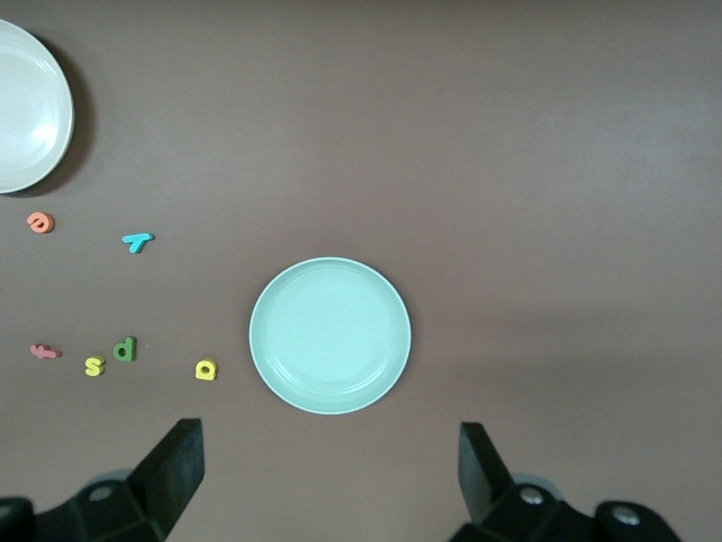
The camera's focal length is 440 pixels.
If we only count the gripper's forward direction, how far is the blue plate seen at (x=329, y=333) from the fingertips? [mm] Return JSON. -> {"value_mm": 389}
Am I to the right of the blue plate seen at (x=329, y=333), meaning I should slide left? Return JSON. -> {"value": true}
